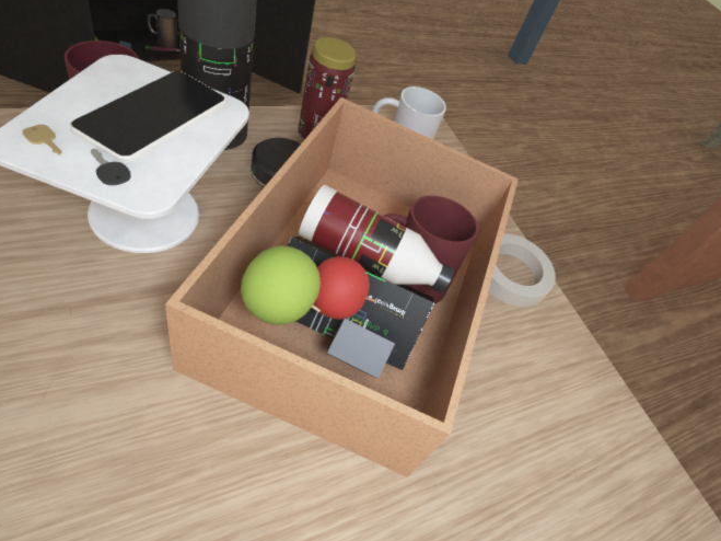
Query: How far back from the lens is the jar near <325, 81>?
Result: 69.7 cm
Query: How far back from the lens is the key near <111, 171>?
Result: 47.9 cm
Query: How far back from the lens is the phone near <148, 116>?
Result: 52.9 cm
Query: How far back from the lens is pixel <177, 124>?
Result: 53.2 cm
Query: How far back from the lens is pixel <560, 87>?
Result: 248.2 cm
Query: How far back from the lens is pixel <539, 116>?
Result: 224.8 cm
